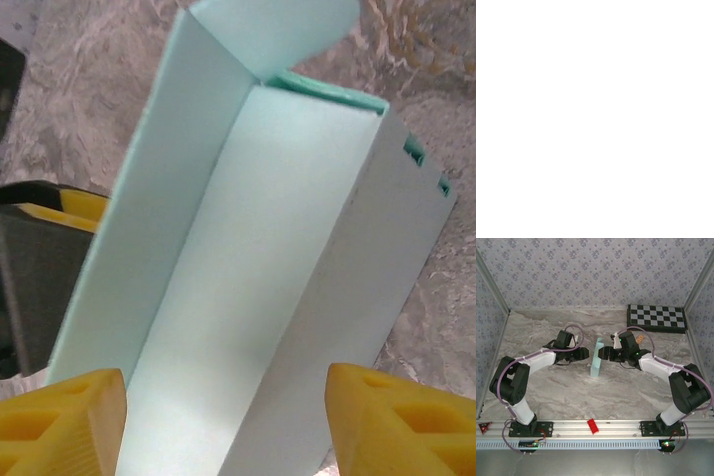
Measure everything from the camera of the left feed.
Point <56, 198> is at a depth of 7.5 inches.
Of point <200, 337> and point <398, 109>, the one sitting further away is point <398, 109>.
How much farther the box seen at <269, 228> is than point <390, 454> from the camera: 1.6 inches.
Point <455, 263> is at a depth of 6.6 inches.
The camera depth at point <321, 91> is 4.0 inches.
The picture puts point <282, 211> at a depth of 4.0 inches.
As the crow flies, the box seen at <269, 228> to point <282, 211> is 0.2 inches.
